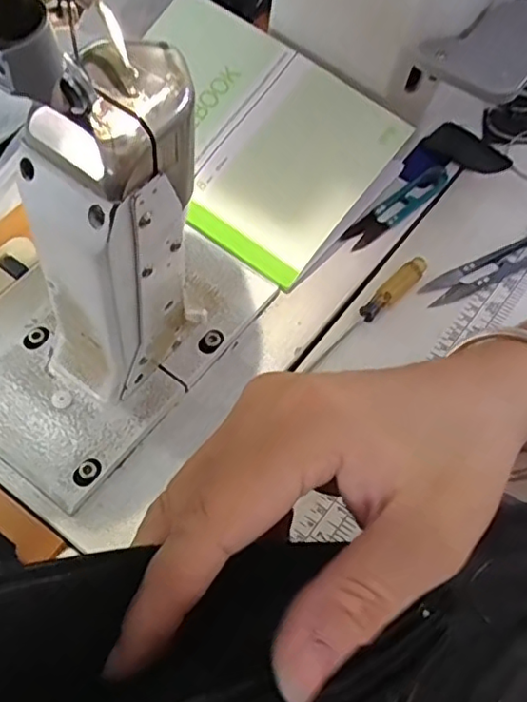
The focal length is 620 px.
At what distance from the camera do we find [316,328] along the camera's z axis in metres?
0.418

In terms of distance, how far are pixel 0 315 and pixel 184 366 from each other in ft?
0.409

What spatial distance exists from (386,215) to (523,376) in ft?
0.842

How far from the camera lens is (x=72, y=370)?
1.198 feet

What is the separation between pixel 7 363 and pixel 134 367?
8.3 centimetres

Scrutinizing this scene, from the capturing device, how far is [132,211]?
0.257 metres

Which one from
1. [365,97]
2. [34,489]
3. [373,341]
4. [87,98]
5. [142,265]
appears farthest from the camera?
[365,97]

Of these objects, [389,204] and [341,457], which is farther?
[389,204]

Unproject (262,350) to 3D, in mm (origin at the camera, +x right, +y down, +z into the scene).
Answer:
(-1, 0, 401)

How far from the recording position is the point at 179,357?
38.3cm

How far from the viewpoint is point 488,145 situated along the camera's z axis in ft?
1.656

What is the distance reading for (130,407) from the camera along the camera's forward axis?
362mm

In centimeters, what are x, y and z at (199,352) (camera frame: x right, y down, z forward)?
(-4.0, 0.2, 38.8)

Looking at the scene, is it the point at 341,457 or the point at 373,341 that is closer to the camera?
the point at 341,457

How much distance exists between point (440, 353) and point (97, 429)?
0.736ft

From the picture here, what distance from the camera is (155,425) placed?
0.362 metres

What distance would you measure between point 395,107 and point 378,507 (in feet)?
1.225

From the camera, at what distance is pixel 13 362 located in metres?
0.369

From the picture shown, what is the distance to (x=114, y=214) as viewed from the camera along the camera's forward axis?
251 mm

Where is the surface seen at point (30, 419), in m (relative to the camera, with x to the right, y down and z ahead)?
(-0.135, 0.040, 0.352)

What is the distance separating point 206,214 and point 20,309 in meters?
0.141

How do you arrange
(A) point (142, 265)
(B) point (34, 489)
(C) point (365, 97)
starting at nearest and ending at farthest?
(A) point (142, 265)
(B) point (34, 489)
(C) point (365, 97)

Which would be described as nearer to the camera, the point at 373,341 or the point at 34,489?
the point at 34,489
